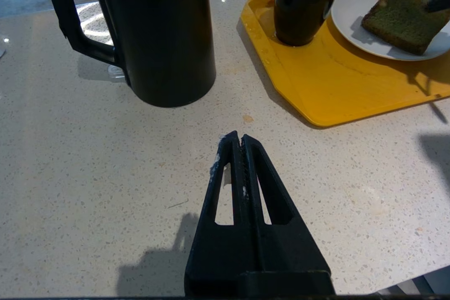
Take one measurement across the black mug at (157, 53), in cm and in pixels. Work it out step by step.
Physical span ≈ 17.3 cm
Opposite edges: (82, 53), (213, 53)
Span in the image = 213 - 82 = 131 px
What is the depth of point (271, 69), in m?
0.393
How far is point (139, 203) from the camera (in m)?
0.323
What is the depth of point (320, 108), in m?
0.390
